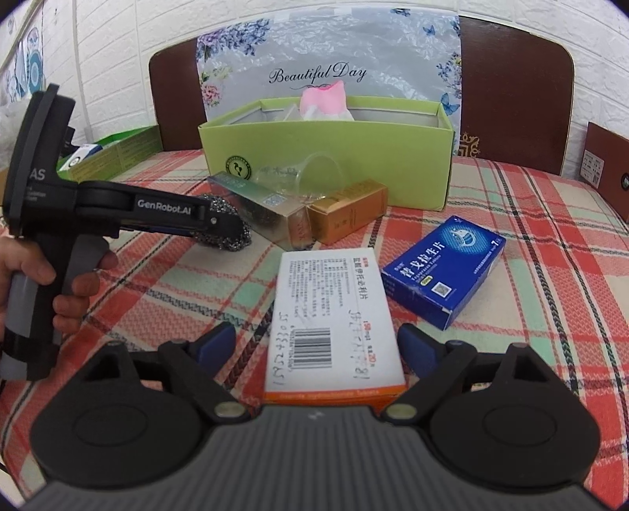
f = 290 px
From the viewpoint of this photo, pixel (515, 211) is 0.274m away.
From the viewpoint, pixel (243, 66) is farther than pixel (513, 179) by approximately 0.114m.
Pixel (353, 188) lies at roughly 0.260m from the camera.
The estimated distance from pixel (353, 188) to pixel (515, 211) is 0.195m.
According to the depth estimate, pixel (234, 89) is 0.478m from the camera.
